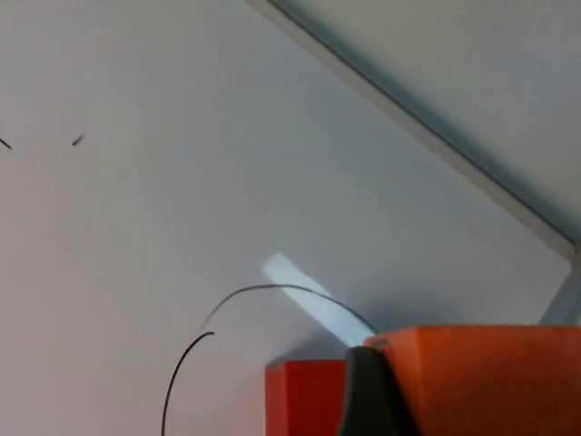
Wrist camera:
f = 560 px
- Range to the point at (178, 255) in cm? Round it. Leave out the unit.
= 29
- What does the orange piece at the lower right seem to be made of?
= Plastic
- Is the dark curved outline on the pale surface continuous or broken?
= Broken, with a gap
- Estimate depth: the point at (175, 316). In cm, please. Round it. Leave out the unit.
= 28
- What's the z-distance of the resting cube at pixel (304, 395) from the camera in cm? Round it. Leave out the unit.
= 22
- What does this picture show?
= A pale, whiteboard-like surface with a raised edge and a few dark curved marks is seen from above, with a red block and part of an orange and black gripper near the bottom.
- nearer the camera? the point at (181, 333) or the point at (443, 393)
= point at (443, 393)
